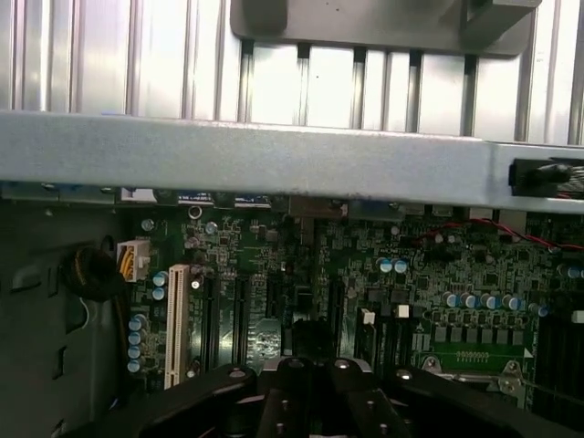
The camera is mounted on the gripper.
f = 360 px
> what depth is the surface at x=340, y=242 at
23.7cm
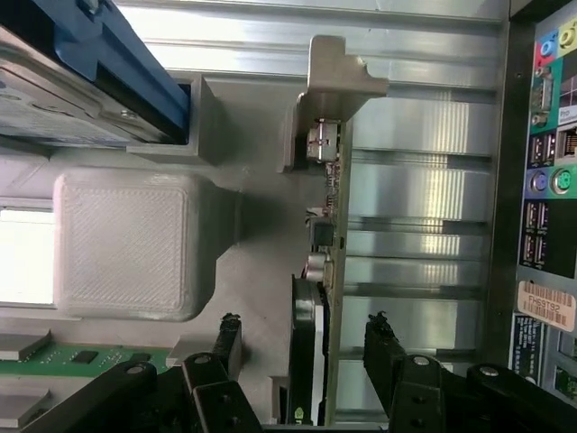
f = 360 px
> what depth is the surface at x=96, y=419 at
7.5cm
